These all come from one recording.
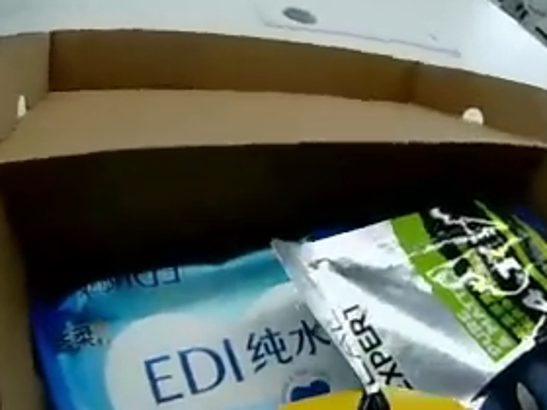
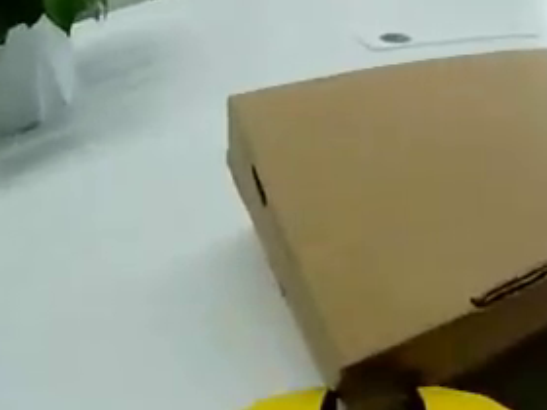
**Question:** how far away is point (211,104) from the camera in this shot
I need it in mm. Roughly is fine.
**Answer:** Depth: 409 millimeters.

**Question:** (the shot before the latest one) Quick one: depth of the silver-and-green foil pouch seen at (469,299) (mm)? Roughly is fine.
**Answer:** The depth is 142 millimeters.

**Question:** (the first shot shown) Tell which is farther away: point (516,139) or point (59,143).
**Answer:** It would be point (516,139).

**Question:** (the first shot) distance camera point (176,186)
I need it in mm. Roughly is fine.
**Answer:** Depth: 147 millimeters.

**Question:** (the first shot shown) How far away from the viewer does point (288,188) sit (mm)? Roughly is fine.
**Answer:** Its depth is about 167 millimeters.

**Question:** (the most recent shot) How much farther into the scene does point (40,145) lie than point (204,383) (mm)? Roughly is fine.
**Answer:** Approximately 221 millimeters.

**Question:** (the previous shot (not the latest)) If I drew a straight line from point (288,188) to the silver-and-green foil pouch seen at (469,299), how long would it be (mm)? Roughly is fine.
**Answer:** roughly 85 millimeters

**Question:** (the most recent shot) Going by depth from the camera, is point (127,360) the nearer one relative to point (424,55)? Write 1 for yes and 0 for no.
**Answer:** 1

